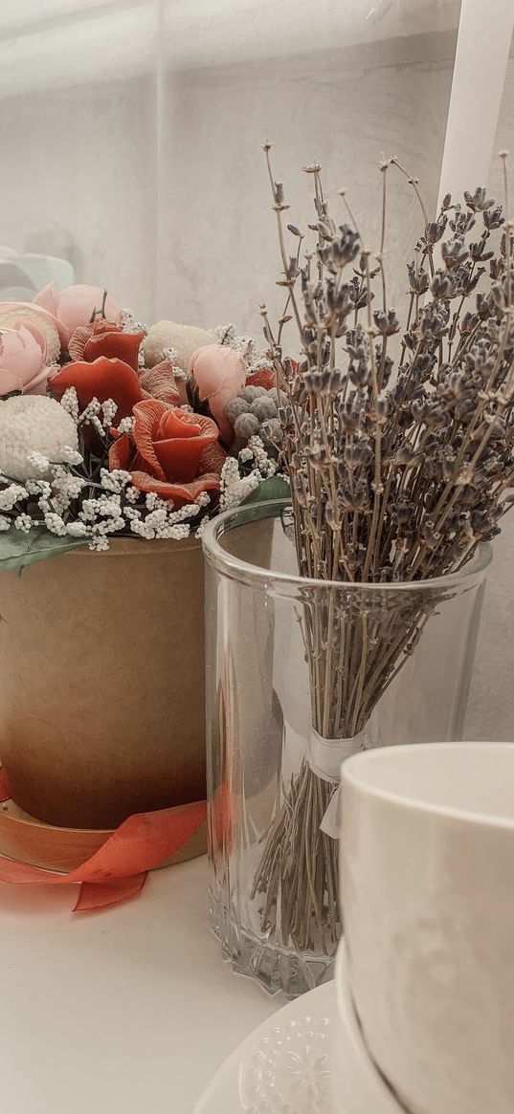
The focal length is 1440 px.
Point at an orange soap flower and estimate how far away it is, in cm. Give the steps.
Location: (169, 452)
Endpoints: (122, 433), (220, 474)
Size in pixels = sqrt((220 - 122)^2 + (474 - 433)^2) = 106 px
Actual size ≈ 3.7 cm
Distance from the camera = focal length * actual size / size in pixels = 1440 * 3.7 / 106 = 50.3 cm
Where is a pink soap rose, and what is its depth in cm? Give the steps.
Location: (218, 382)
Endpoints: (214, 344), (227, 444)
Size in pixels = sqrt((227 - 214)^2 + (444 - 344)^2) = 101 px
Actual size ≈ 3.7 cm
Distance from the camera = focal length * actual size / size in pixels = 1440 * 3.7 / 101 = 52.8 cm
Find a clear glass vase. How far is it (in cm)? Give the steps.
Location: (308, 725)
Endpoints: (255, 976), (288, 505)
Size in pixels = sqrt((288 - 255)^2 + (976 - 505)^2) = 472 px
Actual size ≈ 15.7 cm
Distance from the camera = focal length * actual size / size in pixels = 1440 * 15.7 / 472 = 47.9 cm
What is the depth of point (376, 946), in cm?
32.0
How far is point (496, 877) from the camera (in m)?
0.305
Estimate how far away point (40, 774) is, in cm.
56.5
